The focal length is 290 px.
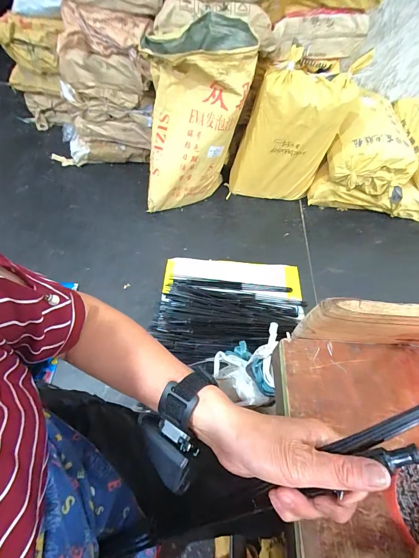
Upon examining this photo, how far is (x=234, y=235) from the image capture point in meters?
1.546

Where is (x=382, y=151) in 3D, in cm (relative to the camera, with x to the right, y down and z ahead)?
(75.0, -55.5, 124.3)

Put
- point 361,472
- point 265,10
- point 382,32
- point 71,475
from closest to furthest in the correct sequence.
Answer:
point 361,472, point 71,475, point 265,10, point 382,32

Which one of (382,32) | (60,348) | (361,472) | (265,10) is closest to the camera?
(361,472)

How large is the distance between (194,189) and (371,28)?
100.6 cm

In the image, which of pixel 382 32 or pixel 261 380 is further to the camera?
pixel 382 32

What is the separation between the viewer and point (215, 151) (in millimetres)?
1301

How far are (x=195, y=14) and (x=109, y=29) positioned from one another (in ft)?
1.188

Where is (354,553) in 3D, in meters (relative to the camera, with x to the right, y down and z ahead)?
(0.123, 0.231, 0.253)

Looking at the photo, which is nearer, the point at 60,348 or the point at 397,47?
the point at 60,348

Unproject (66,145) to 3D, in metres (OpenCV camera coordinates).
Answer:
(-0.871, -0.811, 1.758)

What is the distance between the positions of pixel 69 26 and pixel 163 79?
0.458 meters

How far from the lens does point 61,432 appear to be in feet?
1.217

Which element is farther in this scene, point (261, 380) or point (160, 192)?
point (160, 192)

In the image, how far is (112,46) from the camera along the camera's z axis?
1249mm

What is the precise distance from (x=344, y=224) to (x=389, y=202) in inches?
8.66

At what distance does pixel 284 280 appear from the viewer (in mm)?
1305

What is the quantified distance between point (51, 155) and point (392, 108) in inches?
75.89

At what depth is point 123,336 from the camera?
31.9 centimetres

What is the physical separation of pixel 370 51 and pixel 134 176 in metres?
1.178

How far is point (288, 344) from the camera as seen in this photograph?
1.136 ft

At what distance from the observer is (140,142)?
1.598 meters

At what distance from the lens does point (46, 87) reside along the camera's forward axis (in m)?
1.656
